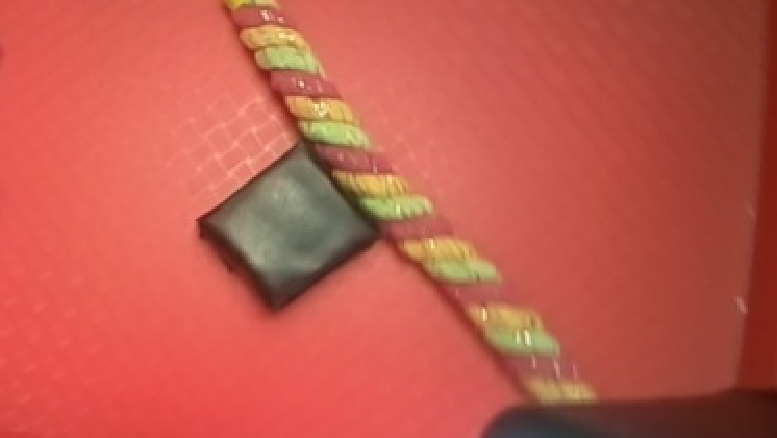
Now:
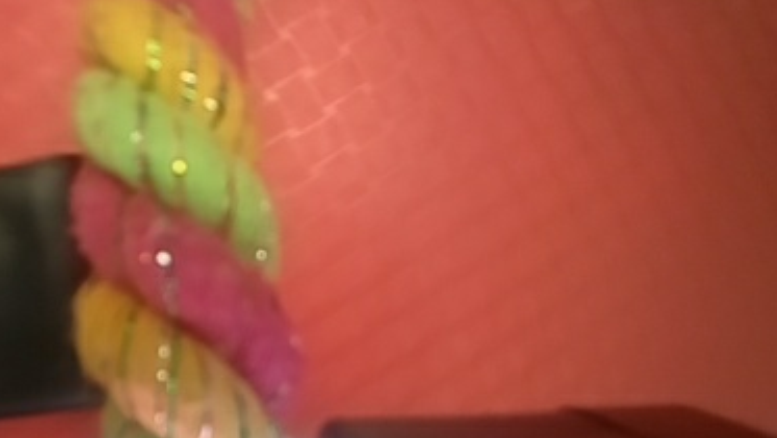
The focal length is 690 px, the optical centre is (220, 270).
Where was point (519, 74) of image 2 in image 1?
[523, 111]
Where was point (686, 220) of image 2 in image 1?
[637, 182]
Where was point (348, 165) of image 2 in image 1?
[433, 170]
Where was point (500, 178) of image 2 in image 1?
[520, 169]
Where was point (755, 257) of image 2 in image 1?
[686, 200]
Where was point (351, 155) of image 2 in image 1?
[433, 164]
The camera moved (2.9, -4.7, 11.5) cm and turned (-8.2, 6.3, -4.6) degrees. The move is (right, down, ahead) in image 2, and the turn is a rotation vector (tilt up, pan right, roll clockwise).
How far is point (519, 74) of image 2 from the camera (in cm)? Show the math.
In image 1: (523, 111)
Lens distortion: small
Without the rotation = (523, 111) rotated by (8.2, -6.3, 4.6) degrees = (462, 34)
Shift in x = 462 - 519 = -57 px
Pixels from centre = 462 - 220 = 242 px
Depth = (focal length * move right - pixels from centre * move ahead) / shift = (690 * 2.9 - 242 * 11.5) / (-57) = (2001 - 2783) / (-57) = -782 / (-57) = 13.7 cm
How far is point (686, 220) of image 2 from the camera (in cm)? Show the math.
In image 1: (637, 182)
Lens distortion: too large to triangulate
Depth by eye ~ 14.7 cm
